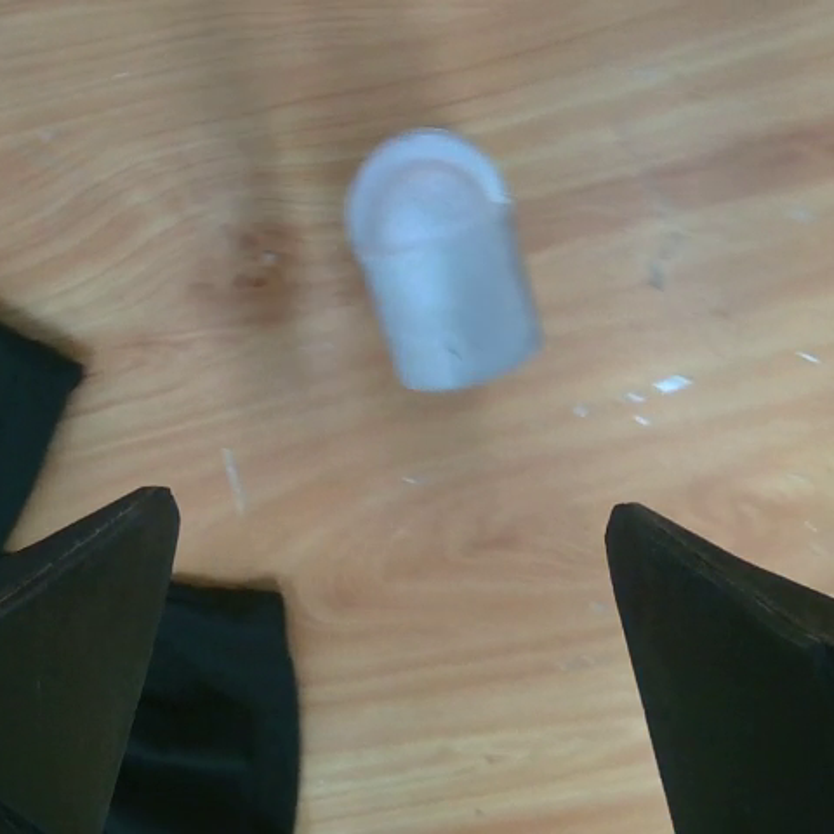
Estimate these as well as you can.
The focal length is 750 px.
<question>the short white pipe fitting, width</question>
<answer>Something like 32 millimeters.</answer>
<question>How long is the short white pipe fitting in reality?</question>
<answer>My estimate is 56 millimeters.</answer>
